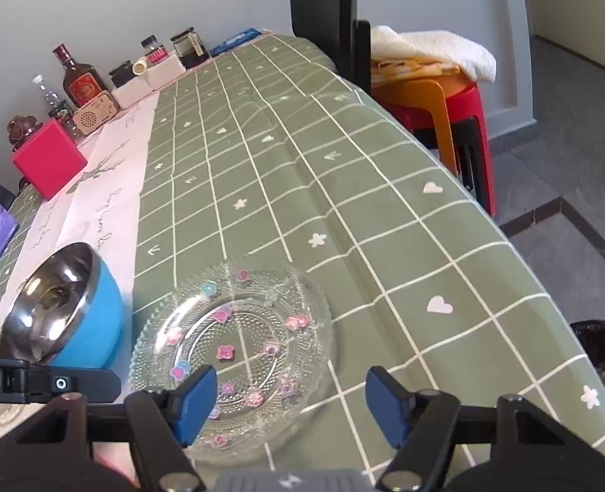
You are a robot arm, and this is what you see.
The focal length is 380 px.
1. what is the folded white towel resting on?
the white towel is on top of the stacked plastic stools, with some orange-yellow cloth under it.
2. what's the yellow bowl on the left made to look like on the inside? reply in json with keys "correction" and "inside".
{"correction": "the bowl is blue on the outside, not yellow", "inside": "shiny silver metal"}
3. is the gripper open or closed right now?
the gripper is open.
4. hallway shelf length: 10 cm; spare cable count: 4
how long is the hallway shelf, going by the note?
the hallway shelf is 10 cm long.
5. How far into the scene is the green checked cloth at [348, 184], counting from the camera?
31.8 cm
